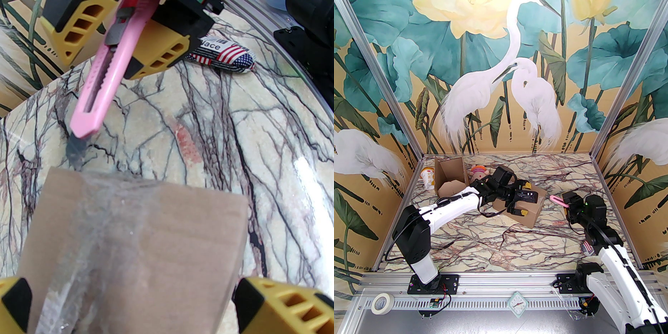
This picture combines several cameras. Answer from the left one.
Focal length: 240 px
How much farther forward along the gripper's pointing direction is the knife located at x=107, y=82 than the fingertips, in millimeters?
85 millimeters
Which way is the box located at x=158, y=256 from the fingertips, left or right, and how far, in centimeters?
right 1.7 centimeters
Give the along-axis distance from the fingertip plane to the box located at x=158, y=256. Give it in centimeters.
1.7 centimeters
